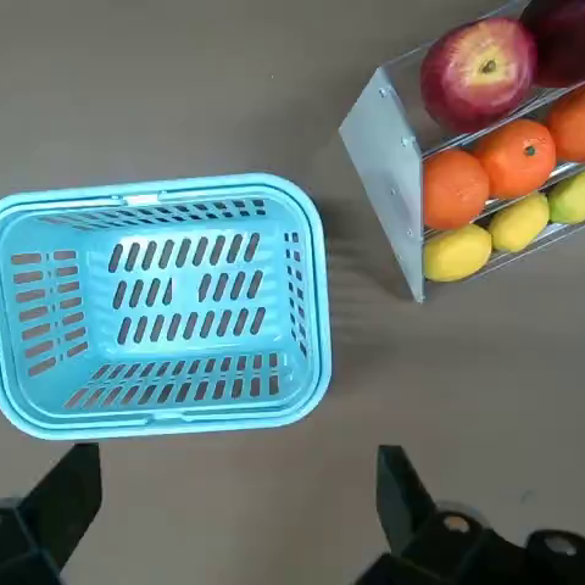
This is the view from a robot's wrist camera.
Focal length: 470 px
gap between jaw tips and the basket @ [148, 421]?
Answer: Distance is 32.0 cm.
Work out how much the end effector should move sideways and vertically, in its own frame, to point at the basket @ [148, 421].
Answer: Shift 11.0 cm left and 10.3 cm down.
